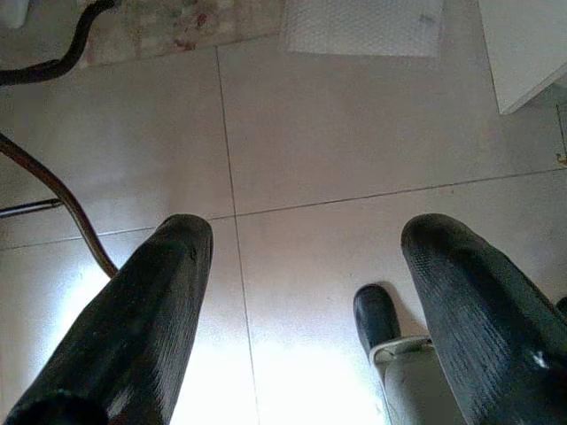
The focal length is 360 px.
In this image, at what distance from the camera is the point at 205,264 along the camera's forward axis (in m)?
0.10

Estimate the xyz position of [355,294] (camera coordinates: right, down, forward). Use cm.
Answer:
(12.1, 14.0, 63.1)

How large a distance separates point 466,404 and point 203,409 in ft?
2.25

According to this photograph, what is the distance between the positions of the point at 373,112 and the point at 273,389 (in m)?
0.53

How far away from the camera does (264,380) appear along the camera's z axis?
0.64 m

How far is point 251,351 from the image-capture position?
648mm

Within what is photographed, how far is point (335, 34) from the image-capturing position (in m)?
0.66

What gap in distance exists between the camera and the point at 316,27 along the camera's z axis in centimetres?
66.1

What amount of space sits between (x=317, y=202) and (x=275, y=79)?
24.7 centimetres

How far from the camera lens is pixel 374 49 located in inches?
25.43

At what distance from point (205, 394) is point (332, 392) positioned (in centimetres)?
23.2

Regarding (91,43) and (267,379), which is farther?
(91,43)

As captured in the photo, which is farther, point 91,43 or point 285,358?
point 91,43

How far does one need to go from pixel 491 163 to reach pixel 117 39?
2.490ft

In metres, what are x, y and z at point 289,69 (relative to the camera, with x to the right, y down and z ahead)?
(0.005, -0.273, 0.669)

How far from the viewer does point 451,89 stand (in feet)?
2.07

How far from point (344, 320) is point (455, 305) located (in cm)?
58.5

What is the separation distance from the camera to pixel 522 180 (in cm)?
60.8

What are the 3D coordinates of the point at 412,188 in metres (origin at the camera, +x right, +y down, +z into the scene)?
(0.221, -0.047, 0.629)

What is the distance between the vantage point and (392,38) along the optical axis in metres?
0.64

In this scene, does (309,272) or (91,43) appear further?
(91,43)
